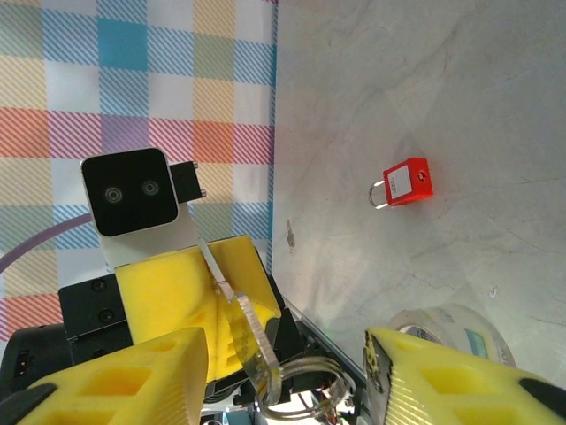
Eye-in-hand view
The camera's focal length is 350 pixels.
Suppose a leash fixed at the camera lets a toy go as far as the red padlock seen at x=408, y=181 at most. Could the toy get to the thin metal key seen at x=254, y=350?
yes
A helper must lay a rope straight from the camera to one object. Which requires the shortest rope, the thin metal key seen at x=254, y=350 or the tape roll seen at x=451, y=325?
the thin metal key
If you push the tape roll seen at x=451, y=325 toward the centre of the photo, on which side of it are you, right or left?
right
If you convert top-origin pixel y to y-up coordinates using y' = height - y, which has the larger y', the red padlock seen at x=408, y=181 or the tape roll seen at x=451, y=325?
the red padlock
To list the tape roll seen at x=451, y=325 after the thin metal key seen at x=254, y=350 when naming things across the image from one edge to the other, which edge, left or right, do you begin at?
left
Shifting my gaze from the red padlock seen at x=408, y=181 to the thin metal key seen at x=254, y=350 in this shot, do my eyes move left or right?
left
